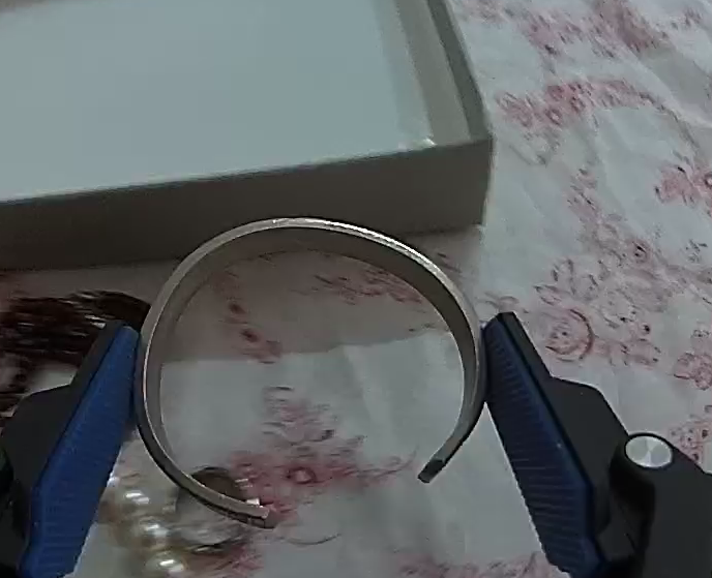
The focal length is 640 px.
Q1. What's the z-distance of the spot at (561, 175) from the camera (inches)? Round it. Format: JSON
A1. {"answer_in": 8}

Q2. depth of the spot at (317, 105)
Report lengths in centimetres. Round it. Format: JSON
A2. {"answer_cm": 22}

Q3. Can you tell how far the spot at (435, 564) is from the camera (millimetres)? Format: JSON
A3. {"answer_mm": 133}

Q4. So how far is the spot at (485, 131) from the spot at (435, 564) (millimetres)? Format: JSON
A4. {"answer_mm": 106}

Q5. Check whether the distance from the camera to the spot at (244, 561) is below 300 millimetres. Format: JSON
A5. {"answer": true}

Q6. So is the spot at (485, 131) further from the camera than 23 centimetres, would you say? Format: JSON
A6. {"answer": false}

